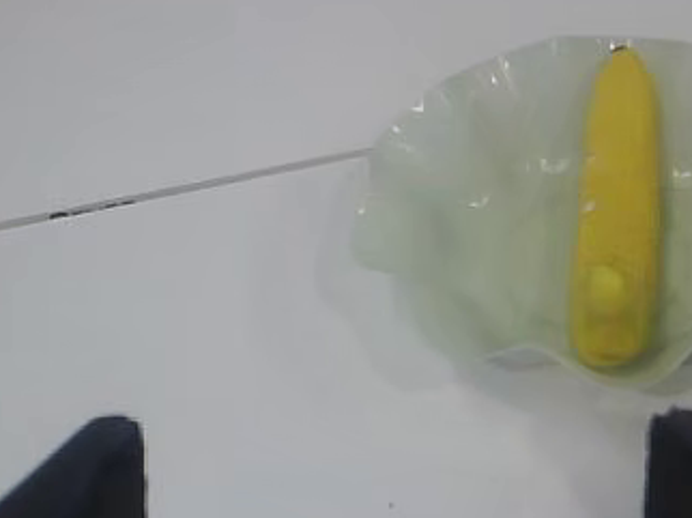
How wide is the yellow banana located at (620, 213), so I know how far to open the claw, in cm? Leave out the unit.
3.8

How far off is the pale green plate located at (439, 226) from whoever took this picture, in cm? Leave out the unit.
52.3

